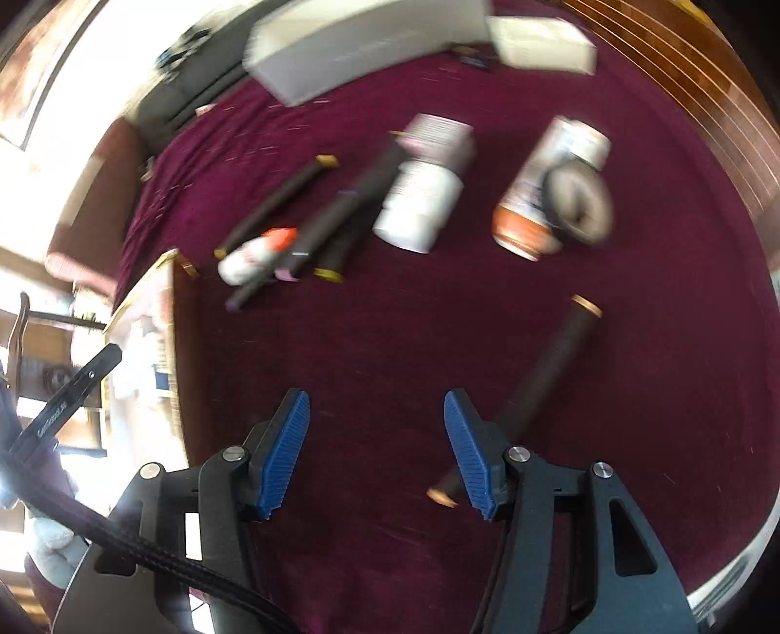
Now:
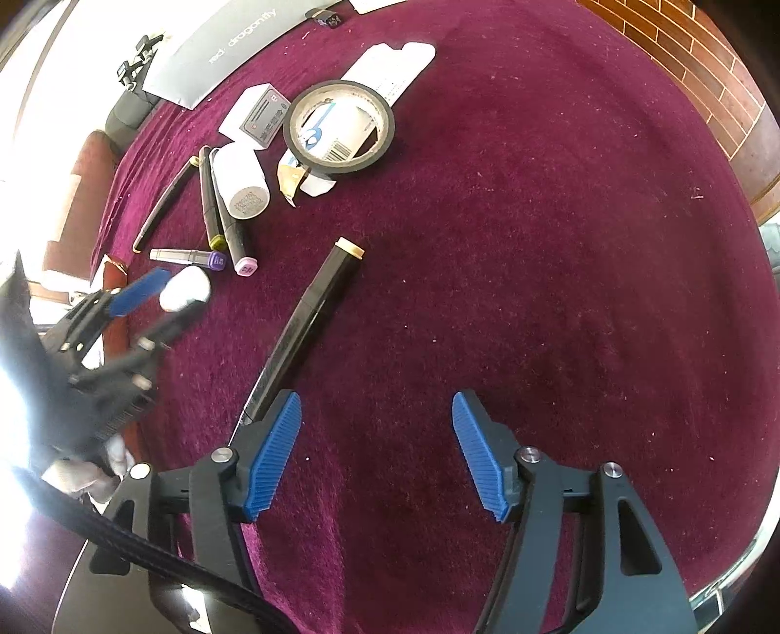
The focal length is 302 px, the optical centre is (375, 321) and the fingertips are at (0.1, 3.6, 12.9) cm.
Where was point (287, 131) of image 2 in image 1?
[548, 191]
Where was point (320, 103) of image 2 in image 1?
[570, 175]
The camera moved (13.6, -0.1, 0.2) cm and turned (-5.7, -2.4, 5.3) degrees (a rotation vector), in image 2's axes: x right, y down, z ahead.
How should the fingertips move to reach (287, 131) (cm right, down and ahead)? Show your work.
Same point in image 1: (548, 191)
Lens distortion: too large to triangulate
Depth by eye ~ 11.9 cm
Right of the camera ~ -4.2 cm
Down from the camera ~ -9.1 cm
Offset = (right, down, depth) - fingertips = (-4.2, -9.1, 11.9) - (0.1, 3.6, 12.9) = (-4.3, -12.7, -1.0) cm
Between the fingers? no
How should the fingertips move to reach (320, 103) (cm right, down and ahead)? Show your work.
Same point in image 1: (570, 175)
Lens distortion: too large to triangulate
Depth by eye ~ 11.9 cm
Right of the camera ~ -2.8 cm
Down from the camera ~ -10.8 cm
Offset = (right, down, depth) - fingertips = (-2.8, -10.8, 11.9) - (0.1, 3.6, 12.9) = (-2.9, -14.4, -1.0) cm
Between the fingers? no
